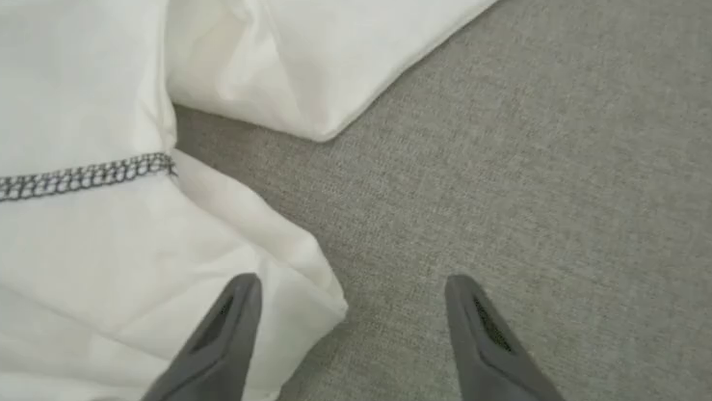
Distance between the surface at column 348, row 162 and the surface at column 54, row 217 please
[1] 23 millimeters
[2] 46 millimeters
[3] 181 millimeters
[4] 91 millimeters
4
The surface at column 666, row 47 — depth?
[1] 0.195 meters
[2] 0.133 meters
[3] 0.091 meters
1
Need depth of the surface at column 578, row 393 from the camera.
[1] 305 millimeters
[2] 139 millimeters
2
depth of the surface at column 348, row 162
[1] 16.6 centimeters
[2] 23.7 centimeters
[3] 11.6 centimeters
1
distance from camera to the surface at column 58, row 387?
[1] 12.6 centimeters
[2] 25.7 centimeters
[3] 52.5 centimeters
1
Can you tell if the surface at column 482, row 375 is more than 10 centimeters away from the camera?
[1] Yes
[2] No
2
